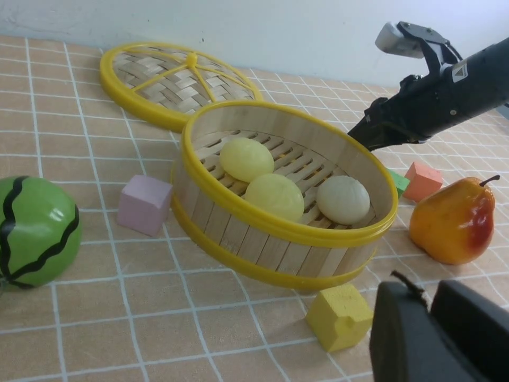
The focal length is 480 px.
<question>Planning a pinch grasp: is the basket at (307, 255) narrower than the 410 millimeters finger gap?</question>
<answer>yep</answer>
